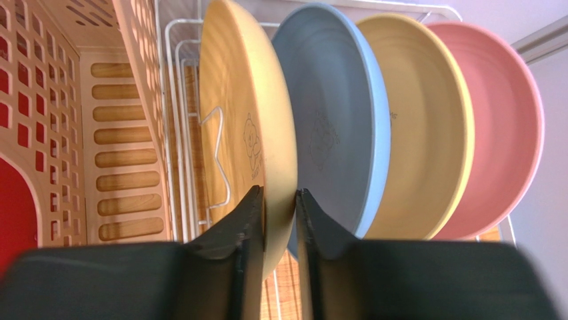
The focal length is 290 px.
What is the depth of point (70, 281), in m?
0.032
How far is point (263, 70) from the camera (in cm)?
12.4
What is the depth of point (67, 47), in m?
0.261
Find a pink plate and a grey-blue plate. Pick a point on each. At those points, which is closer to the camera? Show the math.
Pink plate: at (500, 134), depth: about 22.0 cm
Grey-blue plate: at (333, 120), depth: about 18.7 cm
Comparison: 18.7 < 22.0
Closer: grey-blue plate
